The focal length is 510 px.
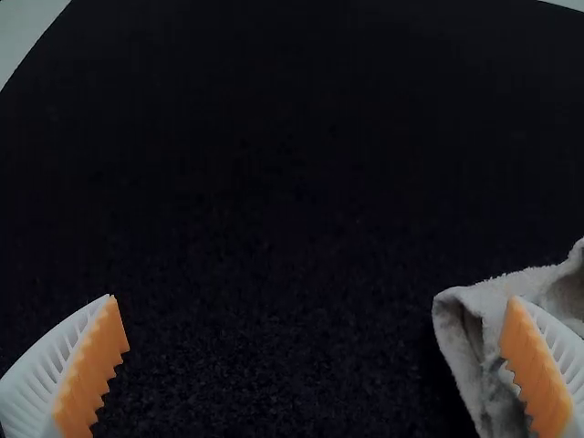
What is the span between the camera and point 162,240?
225 millimetres

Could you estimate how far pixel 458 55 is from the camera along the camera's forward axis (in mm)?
411

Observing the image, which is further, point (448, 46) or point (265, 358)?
point (448, 46)

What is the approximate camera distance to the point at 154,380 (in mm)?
173

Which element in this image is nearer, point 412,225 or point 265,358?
point 265,358

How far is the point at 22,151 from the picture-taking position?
270 millimetres

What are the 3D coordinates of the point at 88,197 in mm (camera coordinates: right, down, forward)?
(-123, -16, 242)

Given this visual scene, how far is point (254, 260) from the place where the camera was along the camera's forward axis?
0.724 ft

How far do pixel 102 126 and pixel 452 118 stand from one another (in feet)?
0.762

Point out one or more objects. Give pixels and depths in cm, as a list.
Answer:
- towel [470,306]: 18.0 cm

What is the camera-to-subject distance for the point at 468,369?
0.181 meters

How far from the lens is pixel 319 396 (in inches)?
6.91

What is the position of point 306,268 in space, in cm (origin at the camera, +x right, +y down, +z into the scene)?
(-0.5, 1.8, 22.0)

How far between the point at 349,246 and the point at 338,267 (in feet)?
0.046

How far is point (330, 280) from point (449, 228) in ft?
0.231

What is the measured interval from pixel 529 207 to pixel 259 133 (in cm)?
16.3

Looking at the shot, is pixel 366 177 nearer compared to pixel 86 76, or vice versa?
pixel 366 177

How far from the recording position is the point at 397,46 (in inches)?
16.02
